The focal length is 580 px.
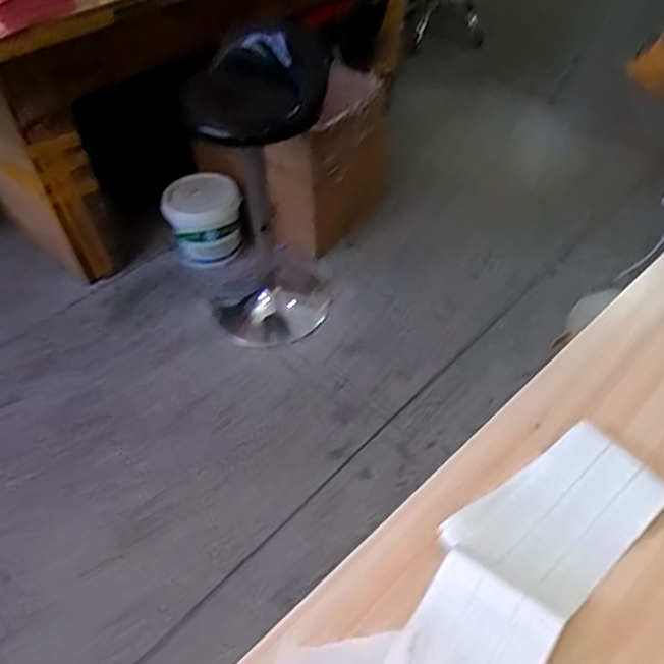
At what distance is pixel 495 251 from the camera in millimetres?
1930

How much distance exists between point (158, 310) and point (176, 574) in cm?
84.8

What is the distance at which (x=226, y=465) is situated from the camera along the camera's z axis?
1469mm

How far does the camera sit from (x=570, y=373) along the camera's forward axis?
673mm

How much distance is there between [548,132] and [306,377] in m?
1.71

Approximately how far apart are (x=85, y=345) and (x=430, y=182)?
1401mm

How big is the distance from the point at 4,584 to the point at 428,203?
175.1 centimetres

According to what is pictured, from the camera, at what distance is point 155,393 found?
1.65 meters

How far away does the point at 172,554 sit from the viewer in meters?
1.32

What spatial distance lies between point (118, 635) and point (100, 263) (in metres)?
1.08

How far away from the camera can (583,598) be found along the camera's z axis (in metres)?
0.51

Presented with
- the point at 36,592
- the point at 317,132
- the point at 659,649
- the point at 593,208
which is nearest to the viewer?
the point at 659,649

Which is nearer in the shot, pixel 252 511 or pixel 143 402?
pixel 252 511

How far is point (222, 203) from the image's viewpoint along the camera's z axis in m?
1.82

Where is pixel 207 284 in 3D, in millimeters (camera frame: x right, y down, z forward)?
(-400, -152, 1875)

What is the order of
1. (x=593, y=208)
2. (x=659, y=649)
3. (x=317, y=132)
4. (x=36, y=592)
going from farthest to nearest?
(x=593, y=208) → (x=317, y=132) → (x=36, y=592) → (x=659, y=649)

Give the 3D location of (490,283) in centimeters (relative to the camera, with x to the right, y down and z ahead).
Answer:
(50.1, -15.3, 184.8)

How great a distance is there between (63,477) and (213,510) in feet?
1.32

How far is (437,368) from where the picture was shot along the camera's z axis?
164.9cm

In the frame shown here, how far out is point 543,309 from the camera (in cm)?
178.6

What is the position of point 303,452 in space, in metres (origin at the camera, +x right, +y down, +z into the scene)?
(-0.072, 0.309, 1.497)

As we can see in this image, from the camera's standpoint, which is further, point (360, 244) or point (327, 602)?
point (360, 244)

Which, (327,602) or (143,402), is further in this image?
(143,402)
